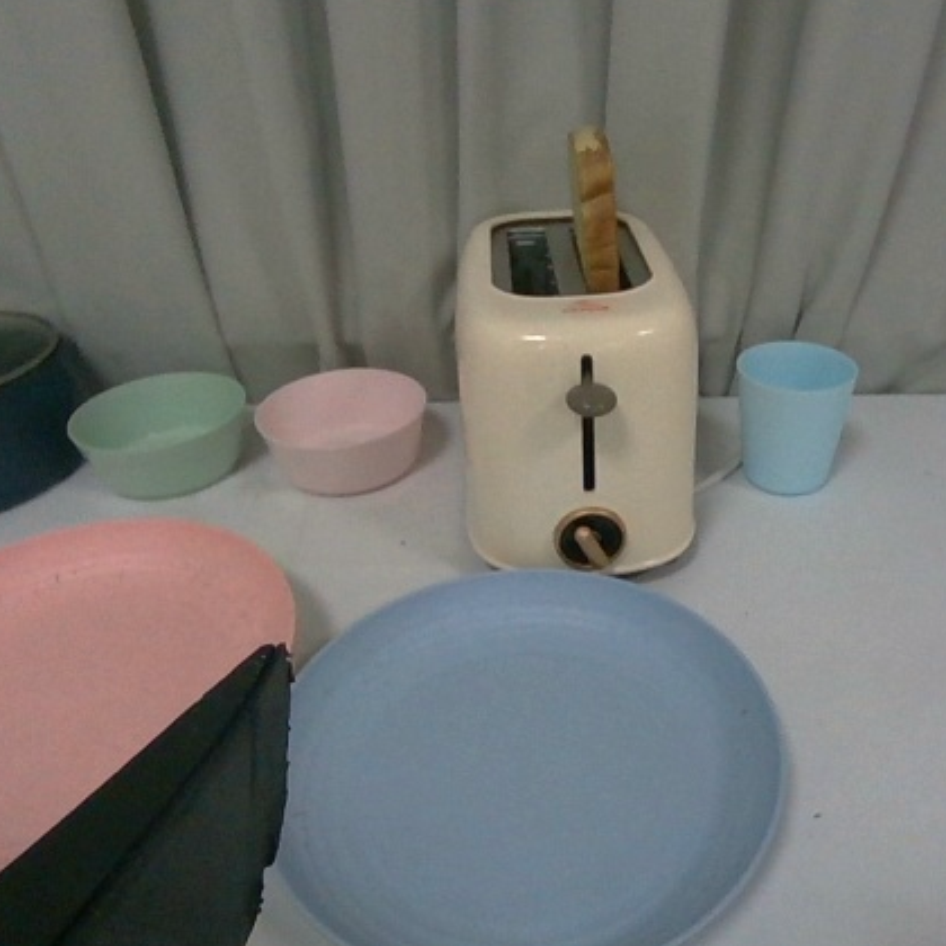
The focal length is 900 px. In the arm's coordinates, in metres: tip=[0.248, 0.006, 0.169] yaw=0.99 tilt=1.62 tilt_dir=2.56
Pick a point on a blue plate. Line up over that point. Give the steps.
Blue plate: pixel (537, 760)
Where the gripper would land: below the image
Offset right in the image ~ -0.021 m
Offset up in the image ~ 0.220 m
Image right, in the arm's axes = (cos(yaw), sin(yaw)) = (cos(0.99), sin(0.99)) = (0.549, 0.836)
Image up, in the arm's axes = (-sin(yaw), cos(yaw)) = (-0.836, 0.549)
Move = offset right * image right + offset up * image up = -0.021 * (0.549, 0.836) + 0.220 * (-0.836, 0.549) = (-0.195, 0.103) m
Goal = tip + move = (0.248, 0.006) + (-0.195, 0.103) = (0.053, 0.109) m
Distance to move = sqrt((-0.195)**2 + 0.103**2) = 0.221 m
Already lined up (within 0.02 m)? 0.221 >= 0.02, so no
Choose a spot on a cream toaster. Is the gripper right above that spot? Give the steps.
Cream toaster: pixel (577, 377)
Where the gripper would land: below the image
Offset right in the image ~ 0.003 m
Offset up in the image ~ 0.337 m
Image right, in the arm's axes = (cos(yaw), sin(yaw)) = (cos(0.99), sin(0.99)) = (0.549, 0.836)
Image up, in the arm's axes = (-sin(yaw), cos(yaw)) = (-0.836, 0.549)
Move = offset right * image right + offset up * image up = 0.003 * (0.549, 0.836) + 0.337 * (-0.836, 0.549) = (-0.280, 0.188) m
Goal = tip + move = (0.248, 0.006) + (-0.280, 0.188) = (-0.032, 0.194) m
Distance to move = sqrt((-0.280)**2 + 0.188**2) = 0.337 m
Lined up (within 0.02 m)? 0.337 >= 0.02, so no
